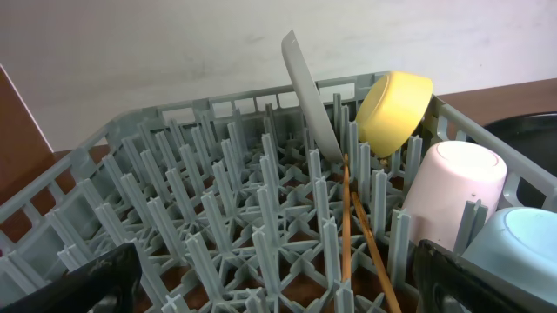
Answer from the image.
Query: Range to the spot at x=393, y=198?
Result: 33.5 cm
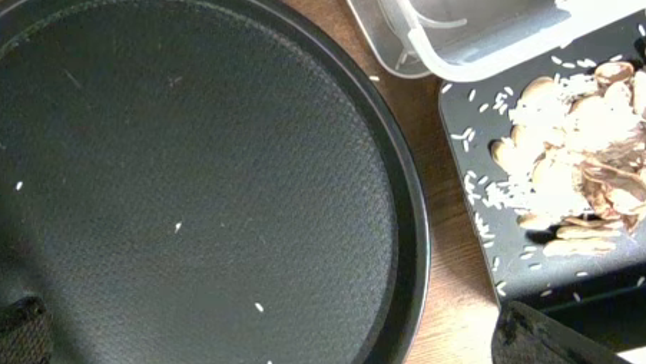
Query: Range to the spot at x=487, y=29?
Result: 27.7 cm
